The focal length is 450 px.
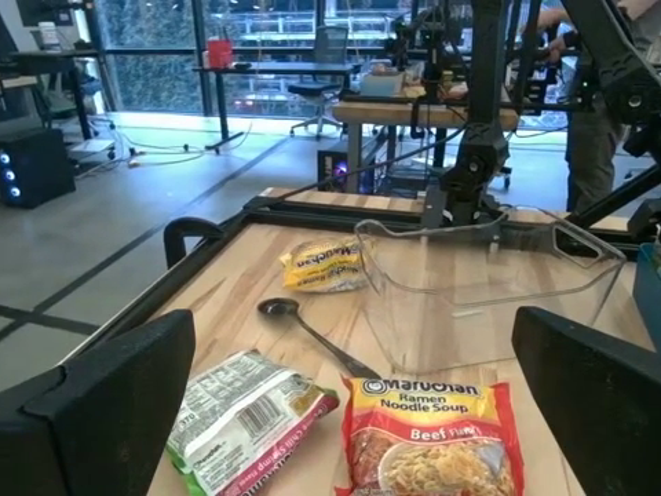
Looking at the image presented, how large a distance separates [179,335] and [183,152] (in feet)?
15.57

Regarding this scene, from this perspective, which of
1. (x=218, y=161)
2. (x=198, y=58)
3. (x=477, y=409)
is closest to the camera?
(x=477, y=409)

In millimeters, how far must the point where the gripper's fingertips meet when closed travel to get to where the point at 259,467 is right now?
275

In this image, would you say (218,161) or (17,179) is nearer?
(17,179)

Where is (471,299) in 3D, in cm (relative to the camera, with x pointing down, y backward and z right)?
(6.6, -57.3, 18.0)

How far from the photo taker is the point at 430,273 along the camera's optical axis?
0.63m

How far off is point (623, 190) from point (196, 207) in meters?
2.93

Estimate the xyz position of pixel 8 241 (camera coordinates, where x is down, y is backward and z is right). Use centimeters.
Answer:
(-3.8, -270.4, -199.9)

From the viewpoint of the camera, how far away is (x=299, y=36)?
4.56 m

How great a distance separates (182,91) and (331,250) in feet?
17.09

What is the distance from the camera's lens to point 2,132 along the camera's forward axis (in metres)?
3.19

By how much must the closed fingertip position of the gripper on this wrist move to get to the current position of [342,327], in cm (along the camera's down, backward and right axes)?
(7.3, -41.5, 0.6)

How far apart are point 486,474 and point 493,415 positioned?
6.0 centimetres

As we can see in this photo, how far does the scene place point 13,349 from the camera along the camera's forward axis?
1786 millimetres

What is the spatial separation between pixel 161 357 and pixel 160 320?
0.039 ft

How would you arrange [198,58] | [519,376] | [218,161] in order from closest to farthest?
[519,376]
[218,161]
[198,58]

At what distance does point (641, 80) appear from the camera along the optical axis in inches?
20.31

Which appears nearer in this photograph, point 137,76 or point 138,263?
point 138,263

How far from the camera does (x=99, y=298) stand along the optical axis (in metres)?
2.14

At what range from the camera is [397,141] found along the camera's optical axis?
3.11m

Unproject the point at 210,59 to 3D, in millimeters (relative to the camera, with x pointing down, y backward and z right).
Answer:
(-1771, -4180, -1137)

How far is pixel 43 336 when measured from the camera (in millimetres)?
1862

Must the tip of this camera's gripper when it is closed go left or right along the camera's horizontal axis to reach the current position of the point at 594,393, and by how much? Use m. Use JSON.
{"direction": "right", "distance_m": 0.040}

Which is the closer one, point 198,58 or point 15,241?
point 15,241

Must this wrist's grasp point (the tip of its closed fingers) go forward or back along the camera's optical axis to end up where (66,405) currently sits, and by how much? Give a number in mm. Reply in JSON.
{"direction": "back", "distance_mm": 50}

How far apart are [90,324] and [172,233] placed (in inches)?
60.05

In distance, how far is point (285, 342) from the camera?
0.50 metres
